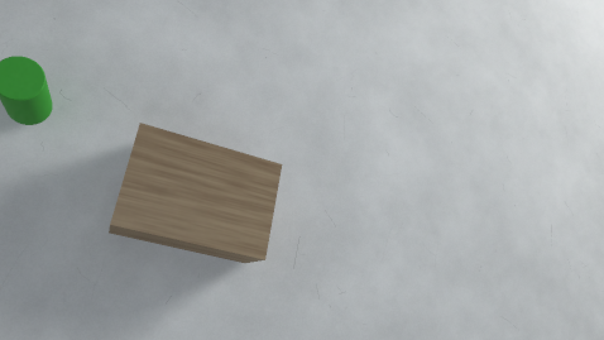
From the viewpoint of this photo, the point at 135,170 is 8.0 inches away.
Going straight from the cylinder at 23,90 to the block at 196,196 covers 3.6 inches.
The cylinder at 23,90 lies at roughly 7.5 inches from the camera.
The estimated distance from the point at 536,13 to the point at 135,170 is 15.1 inches.
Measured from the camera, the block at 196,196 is 8.3 inches away.
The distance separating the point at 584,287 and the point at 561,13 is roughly 9.7 inches.
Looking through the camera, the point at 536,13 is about 16.3 inches away.
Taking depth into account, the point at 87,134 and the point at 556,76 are 15.1 inches apart.
